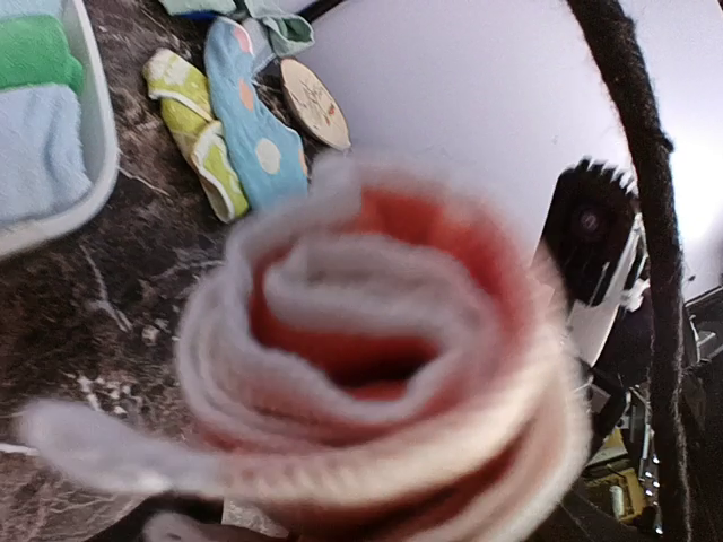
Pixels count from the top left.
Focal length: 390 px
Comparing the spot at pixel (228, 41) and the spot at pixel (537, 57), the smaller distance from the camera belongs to the spot at pixel (228, 41).
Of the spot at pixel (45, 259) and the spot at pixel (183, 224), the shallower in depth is the spot at pixel (45, 259).
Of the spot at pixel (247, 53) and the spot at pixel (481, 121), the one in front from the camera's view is the spot at pixel (247, 53).
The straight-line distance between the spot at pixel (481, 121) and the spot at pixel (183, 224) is 65.1 cm.
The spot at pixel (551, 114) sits 68.4 cm from the camera.
